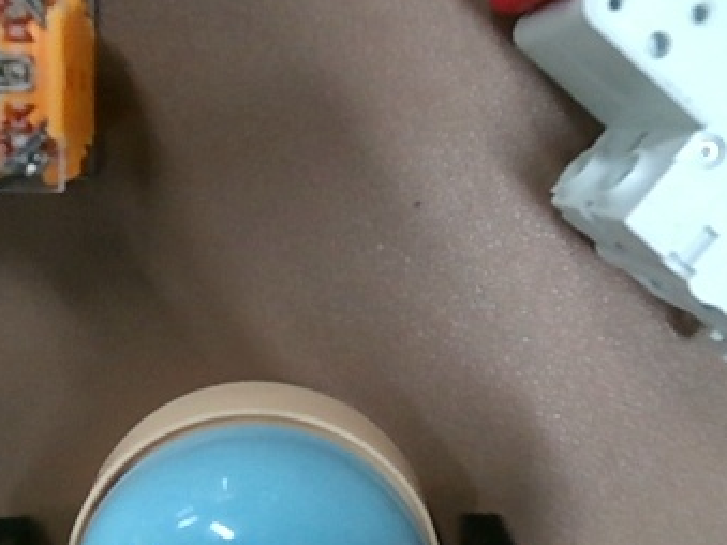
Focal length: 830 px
Input: Let me know the depth of the spot at pixel x=547, y=37.
Output: Approx. 0.123 meters.
Input: From this vantage point, how far off is the spot at pixel x=80, y=151?
Output: Approx. 0.122 meters.
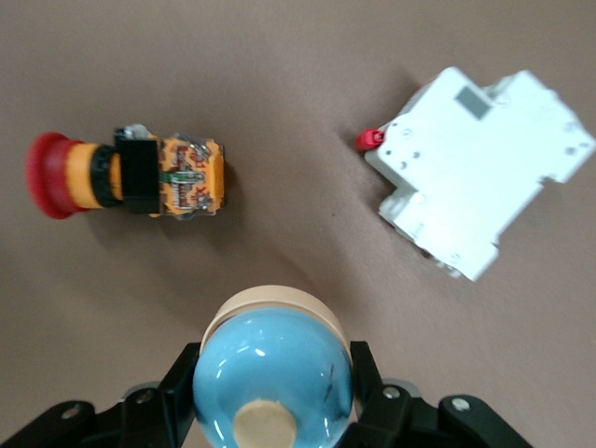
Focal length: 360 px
Input: Let me know the depth of the spot at pixel x=506, y=131.
Output: Approx. 0.140 meters.
Input: From this vantage point, how far off is the spot at pixel x=476, y=214?
Output: Approx. 0.145 meters.
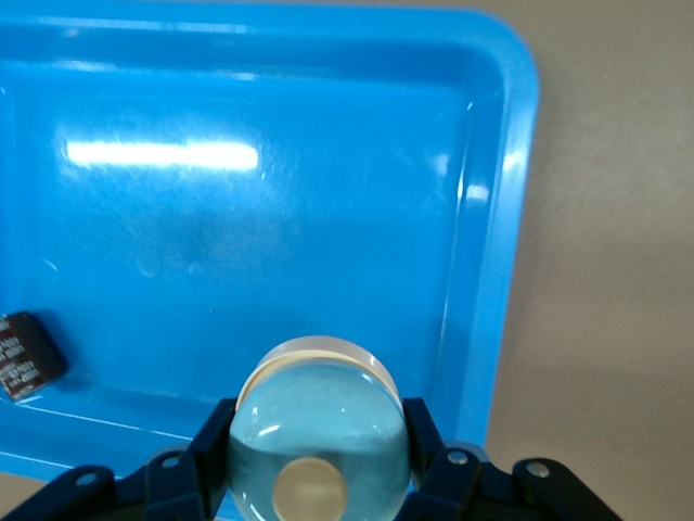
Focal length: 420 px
Input: Let me know the depth of the spot at pixel x=444, y=60.
Output: Approx. 0.187 meters.
Input: From this vantage point, how far off is the spot at pixel x=585, y=279?
Output: Approx. 0.213 meters.
